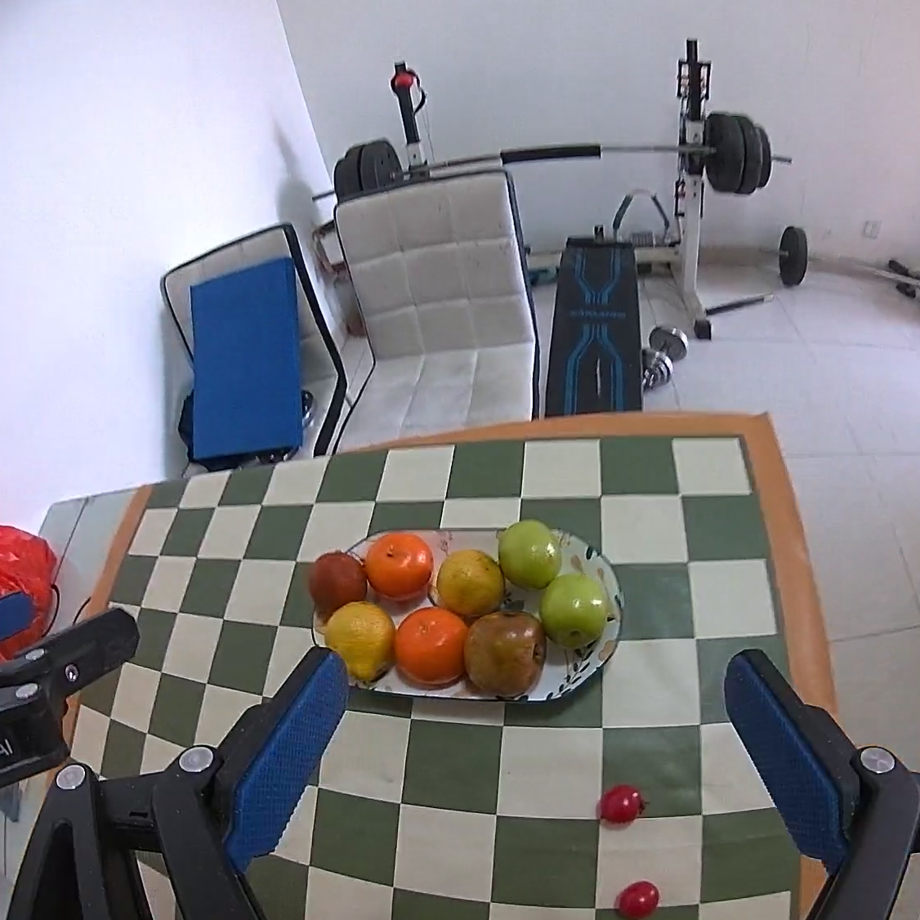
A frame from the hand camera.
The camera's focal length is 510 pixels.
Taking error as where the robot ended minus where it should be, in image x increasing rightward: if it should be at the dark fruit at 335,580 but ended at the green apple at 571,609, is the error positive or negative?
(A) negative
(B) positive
B
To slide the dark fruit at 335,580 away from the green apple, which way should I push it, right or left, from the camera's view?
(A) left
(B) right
A
